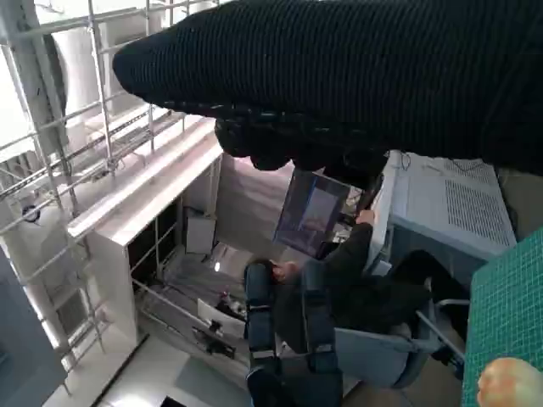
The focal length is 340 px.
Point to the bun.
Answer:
(509, 382)

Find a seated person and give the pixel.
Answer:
[339,297]

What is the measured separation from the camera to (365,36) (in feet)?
0.205

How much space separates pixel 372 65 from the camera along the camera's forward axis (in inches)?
2.47

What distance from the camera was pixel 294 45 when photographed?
6.7 cm

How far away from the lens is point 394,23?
6.1 centimetres

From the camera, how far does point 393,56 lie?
0.061 meters

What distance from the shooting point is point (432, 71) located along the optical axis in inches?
2.34
